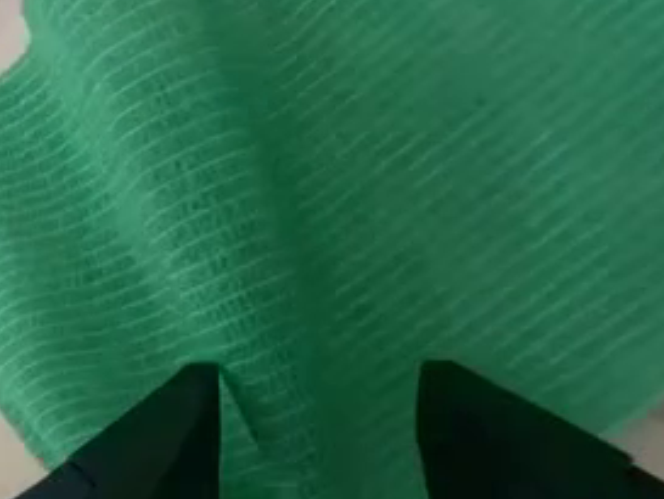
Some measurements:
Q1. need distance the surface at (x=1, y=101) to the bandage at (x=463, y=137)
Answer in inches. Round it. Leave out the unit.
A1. 3

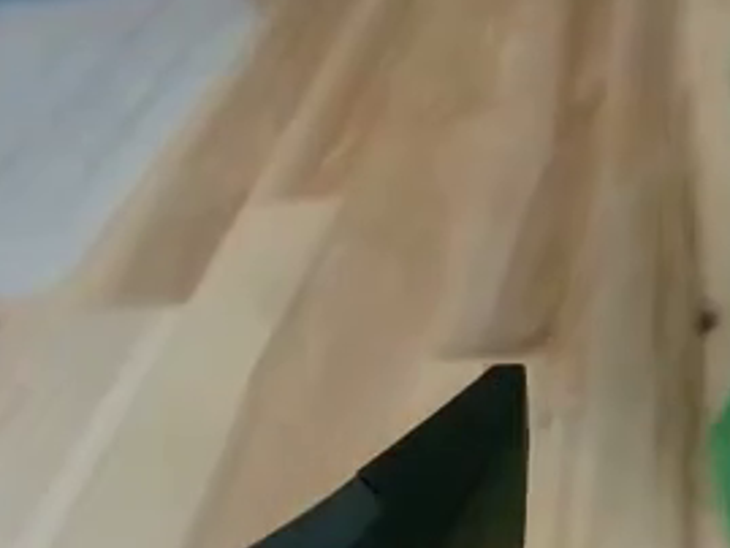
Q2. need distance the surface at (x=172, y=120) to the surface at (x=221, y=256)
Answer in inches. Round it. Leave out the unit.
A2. 4

